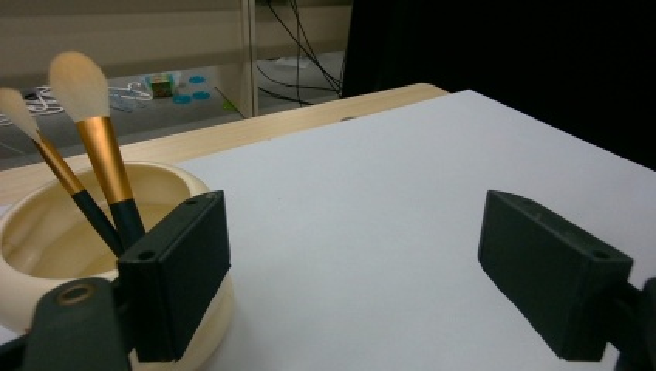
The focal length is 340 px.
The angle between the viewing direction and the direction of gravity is 52 deg.
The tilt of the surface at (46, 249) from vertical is 7 deg.
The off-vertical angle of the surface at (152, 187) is 6 deg.
